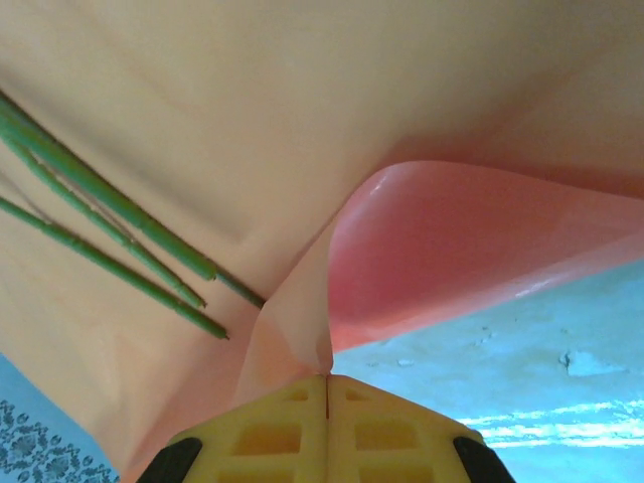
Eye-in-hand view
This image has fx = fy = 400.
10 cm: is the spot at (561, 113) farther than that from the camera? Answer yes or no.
No.
